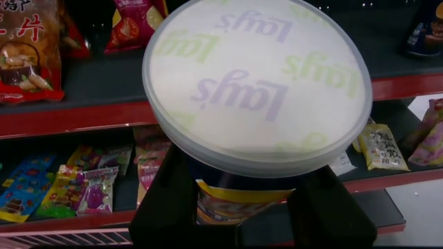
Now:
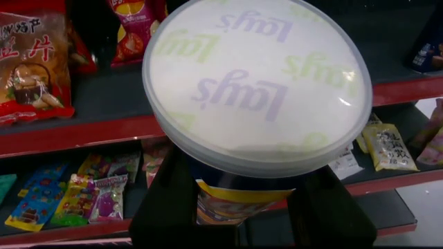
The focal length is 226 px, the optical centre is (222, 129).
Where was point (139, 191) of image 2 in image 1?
[130, 183]
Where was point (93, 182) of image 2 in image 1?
[82, 174]
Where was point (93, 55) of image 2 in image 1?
[86, 41]
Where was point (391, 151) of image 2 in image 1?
[383, 150]
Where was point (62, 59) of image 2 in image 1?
[53, 40]
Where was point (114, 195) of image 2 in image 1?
[104, 187]
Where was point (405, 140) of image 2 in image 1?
[397, 140]
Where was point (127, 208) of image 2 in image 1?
[117, 201]
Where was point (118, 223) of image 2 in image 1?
[106, 216]
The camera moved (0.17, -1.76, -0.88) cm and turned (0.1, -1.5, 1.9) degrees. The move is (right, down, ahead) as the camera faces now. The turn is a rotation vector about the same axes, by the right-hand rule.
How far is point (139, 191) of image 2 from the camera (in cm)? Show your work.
Match in image 1: (130, 183)
Lens distortion: small
Without the rotation = (130, 183) rotated by (-0.1, 1.5, -1.9) degrees = (139, 186)
Parallax in y = 186 − 191 = -5 px, too small to triangulate
Depth ≈ 73.6 cm
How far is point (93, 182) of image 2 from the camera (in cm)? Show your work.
Match in image 1: (82, 174)
Lens distortion: small
Without the rotation = (82, 174) rotated by (-0.1, 1.5, -1.9) degrees = (92, 178)
Parallax in y = 178 − 182 = -4 px, too small to triangulate
Depth ≈ 75.4 cm
